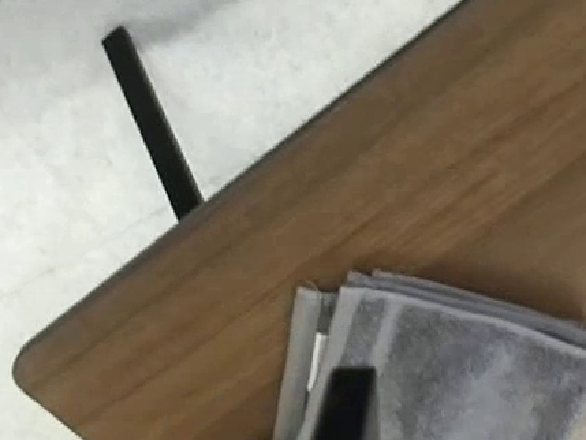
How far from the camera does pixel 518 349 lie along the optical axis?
0.554 metres

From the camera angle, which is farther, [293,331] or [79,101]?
[79,101]

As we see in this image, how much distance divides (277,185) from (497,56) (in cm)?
13.8

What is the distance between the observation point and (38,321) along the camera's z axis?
144.2 cm

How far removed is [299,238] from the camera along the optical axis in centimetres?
57.4

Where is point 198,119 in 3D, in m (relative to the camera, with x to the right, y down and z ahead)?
(-0.114, -0.126, 1.334)

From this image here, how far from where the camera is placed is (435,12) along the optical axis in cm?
128.4

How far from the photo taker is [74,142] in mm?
1342

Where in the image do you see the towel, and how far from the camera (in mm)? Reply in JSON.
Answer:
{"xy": [484, 414], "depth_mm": 583}

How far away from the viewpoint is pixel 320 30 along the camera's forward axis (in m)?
1.289

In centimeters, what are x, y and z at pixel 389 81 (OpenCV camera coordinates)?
(5.2, -7.4, 54.2)

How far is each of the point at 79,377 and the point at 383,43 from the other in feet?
2.608

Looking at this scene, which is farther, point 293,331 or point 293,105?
point 293,105

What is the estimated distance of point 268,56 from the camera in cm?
130.3

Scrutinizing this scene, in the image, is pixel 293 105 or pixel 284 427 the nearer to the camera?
pixel 284 427

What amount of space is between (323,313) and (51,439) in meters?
1.025

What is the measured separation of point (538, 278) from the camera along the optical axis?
0.577 metres

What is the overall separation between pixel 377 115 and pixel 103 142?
0.843 m
